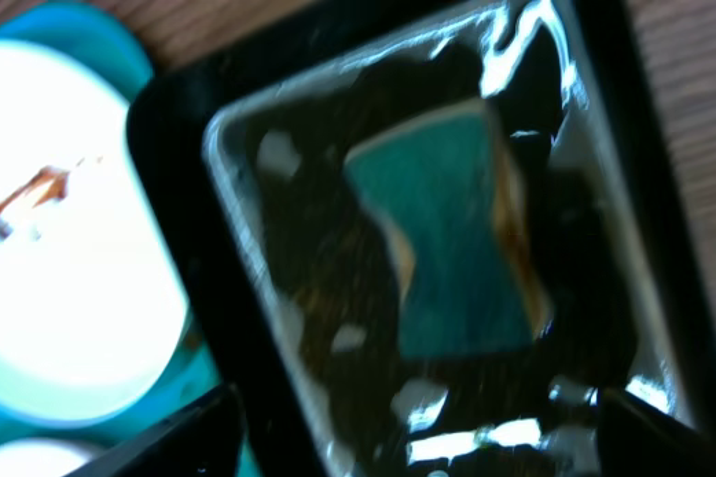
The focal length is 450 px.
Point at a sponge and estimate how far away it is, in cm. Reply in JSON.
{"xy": [450, 235], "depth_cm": 17.0}
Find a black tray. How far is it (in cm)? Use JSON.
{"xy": [168, 151], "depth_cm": 18.9}
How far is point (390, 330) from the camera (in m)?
0.209
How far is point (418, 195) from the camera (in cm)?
17.0
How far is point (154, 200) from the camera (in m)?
0.179
